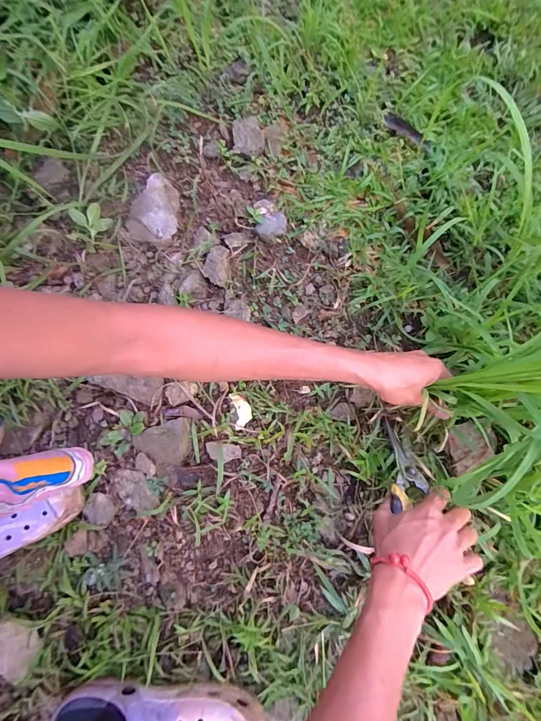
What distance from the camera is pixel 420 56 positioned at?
62.0 cm

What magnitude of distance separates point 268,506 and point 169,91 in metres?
0.661

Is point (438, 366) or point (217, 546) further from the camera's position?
point (217, 546)

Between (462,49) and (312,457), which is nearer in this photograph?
(312,457)

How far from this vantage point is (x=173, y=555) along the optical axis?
0.496 meters

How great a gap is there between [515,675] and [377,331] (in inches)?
17.47

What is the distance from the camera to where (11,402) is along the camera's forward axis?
53.2 cm

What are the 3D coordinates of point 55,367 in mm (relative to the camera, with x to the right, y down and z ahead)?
(-156, 5, 264)

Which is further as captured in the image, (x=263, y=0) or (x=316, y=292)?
(x=263, y=0)

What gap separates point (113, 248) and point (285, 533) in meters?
0.489

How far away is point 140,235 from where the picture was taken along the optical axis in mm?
563

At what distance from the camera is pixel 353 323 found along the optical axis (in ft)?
1.727

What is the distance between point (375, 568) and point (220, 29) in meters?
0.817

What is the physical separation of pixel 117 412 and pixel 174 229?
28.6 cm

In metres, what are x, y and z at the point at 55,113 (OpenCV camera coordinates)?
(-0.334, -0.382, 0.564)

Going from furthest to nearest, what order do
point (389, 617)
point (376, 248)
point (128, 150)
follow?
point (128, 150) → point (376, 248) → point (389, 617)

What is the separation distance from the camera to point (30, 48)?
1.774 ft

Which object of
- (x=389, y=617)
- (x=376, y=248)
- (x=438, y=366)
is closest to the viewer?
(x=389, y=617)

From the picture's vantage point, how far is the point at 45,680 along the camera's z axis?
1.549 ft

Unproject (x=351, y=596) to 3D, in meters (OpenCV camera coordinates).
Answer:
(0.098, 0.283, 0.437)

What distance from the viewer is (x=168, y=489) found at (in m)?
0.490

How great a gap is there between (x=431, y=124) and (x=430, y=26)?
0.200 meters

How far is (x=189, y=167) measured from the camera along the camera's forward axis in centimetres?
59.5
